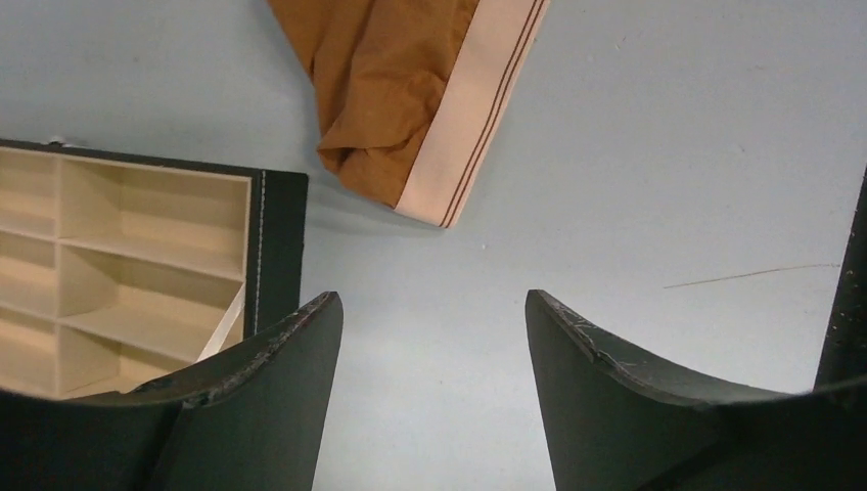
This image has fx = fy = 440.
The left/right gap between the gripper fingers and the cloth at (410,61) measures 1.2 cm left.
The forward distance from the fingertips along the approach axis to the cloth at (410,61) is 14.7 cm.
